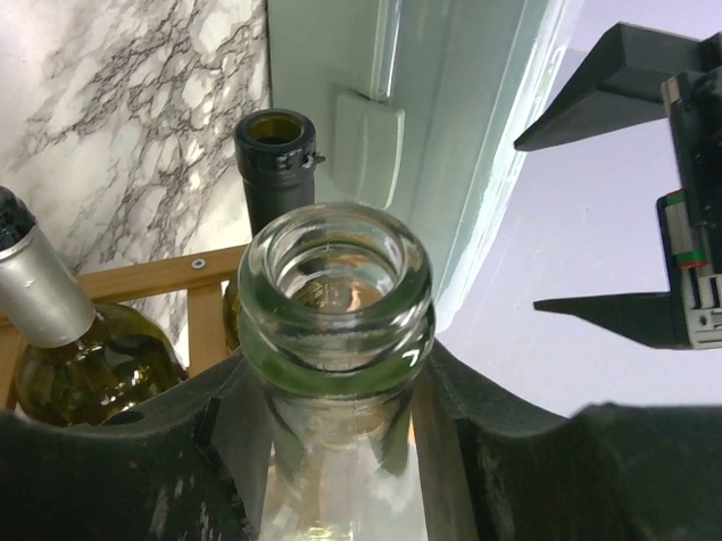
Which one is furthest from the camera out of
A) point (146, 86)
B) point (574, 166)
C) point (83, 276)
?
point (574, 166)

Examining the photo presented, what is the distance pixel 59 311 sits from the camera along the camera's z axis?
18.8cm

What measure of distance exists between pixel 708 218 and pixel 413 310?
140 millimetres

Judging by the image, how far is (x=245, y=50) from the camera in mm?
349

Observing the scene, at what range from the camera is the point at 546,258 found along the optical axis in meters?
0.59

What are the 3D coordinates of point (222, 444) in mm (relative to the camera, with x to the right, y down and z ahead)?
(-26, 33, 83)

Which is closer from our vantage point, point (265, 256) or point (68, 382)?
point (265, 256)

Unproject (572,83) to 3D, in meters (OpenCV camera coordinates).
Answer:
(0.103, -0.092, 0.215)

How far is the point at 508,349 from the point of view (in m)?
0.59

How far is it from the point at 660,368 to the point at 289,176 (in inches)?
22.42

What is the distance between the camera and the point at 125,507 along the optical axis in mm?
57

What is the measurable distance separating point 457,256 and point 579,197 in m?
0.29

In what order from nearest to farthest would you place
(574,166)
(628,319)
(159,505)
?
(159,505) < (628,319) < (574,166)

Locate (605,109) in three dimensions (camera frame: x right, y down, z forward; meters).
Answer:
(0.121, -0.080, 0.218)

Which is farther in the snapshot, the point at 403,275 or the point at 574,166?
the point at 574,166

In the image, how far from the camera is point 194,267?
0.26m

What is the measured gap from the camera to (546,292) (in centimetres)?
58.7

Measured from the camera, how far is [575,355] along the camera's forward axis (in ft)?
1.86

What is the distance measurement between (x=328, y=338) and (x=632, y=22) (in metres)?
0.63

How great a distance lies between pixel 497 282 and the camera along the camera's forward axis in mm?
604

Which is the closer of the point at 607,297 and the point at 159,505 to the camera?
the point at 159,505

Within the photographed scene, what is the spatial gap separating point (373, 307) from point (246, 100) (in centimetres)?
33.7

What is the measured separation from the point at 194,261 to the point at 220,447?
19.8 centimetres
